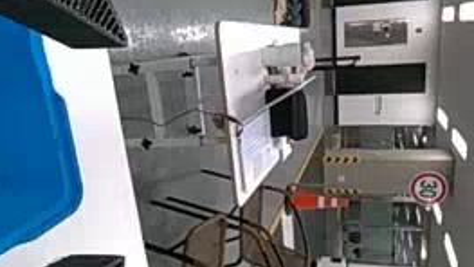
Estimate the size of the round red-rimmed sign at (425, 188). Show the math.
True size ≈ 46.5 cm
Opposite edges: (410, 188), (447, 188)
Apparent size = 447 - 410 = 37 px
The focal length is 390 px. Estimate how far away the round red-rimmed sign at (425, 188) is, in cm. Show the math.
Distance from the camera = focal length * true size / apparent size = 390 * 46.5 / 37 = 490.1 cm
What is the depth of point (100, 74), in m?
0.56
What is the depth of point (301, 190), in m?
5.56
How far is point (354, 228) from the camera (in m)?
10.60
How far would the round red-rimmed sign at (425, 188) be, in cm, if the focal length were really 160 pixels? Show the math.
Distance from the camera = focal length * true size / apparent size = 160 * 46.5 / 37 = 201.1 cm
